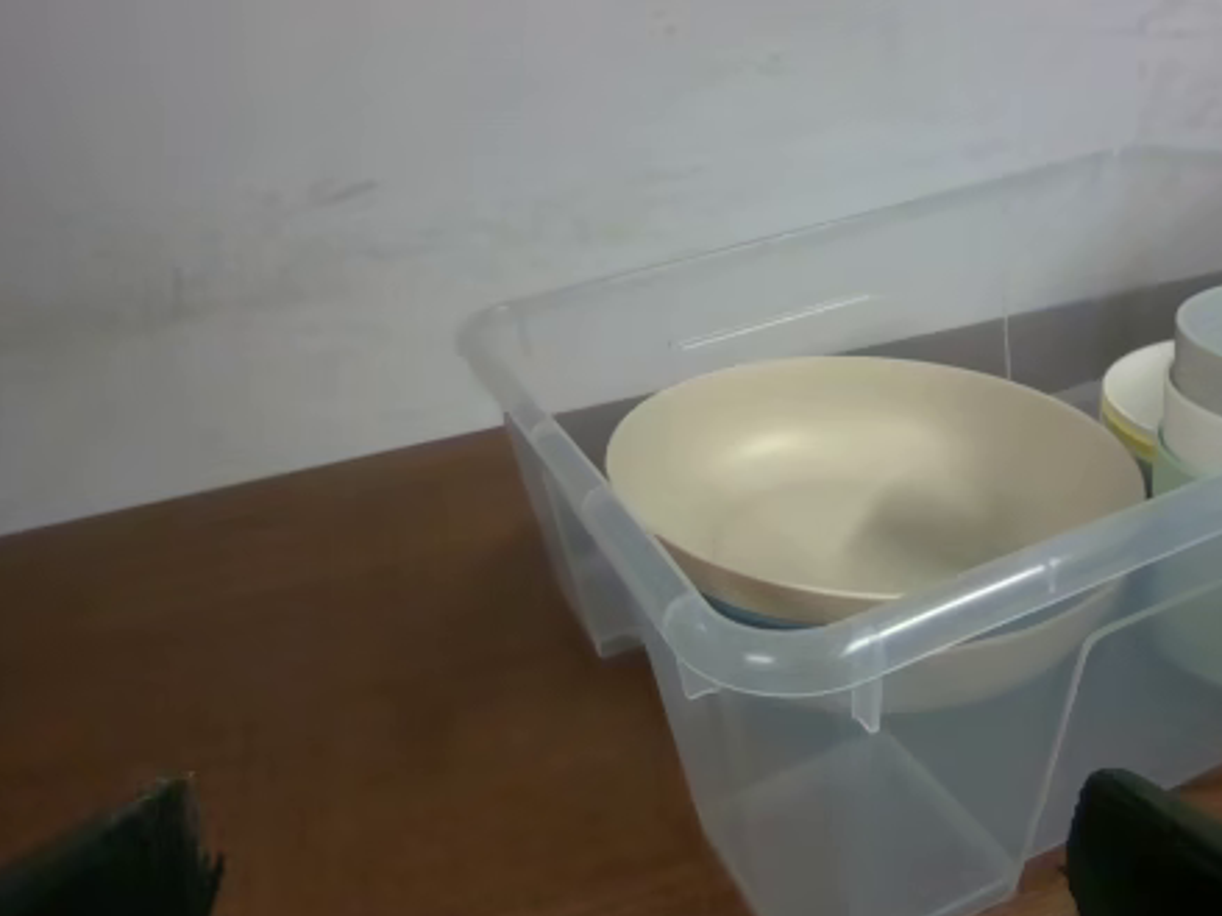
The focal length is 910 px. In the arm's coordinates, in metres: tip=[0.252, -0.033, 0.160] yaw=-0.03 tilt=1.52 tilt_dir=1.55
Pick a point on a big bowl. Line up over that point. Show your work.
Big bowl: at (855, 488)
Going straight down, the gripper lands: below the image
Error right in the image ≈ 0.078 m
Error up in the image ≈ 0.305 m
Image right, in the arm's axes = (cos(yaw), sin(yaw)) = (cos(-0.03), sin(-0.03)) = (1.000, -0.030)
Image up, in the arm's axes = (-sin(yaw), cos(yaw)) = (0.030, 1.000)
Move = error right × image right + error up × image up = 0.078 × (1.000, -0.030) + 0.305 × (0.030, 1.000) = (0.087, 0.303) m
Target = tip + move = (0.252, -0.033) + (0.087, 0.303) = (0.339, 0.270) m
Distance to move = √(0.087² + 0.303²) = 0.315 m
Lined up to begin with (within 0.02 m)? 0.315 ≥ 0.02, so no
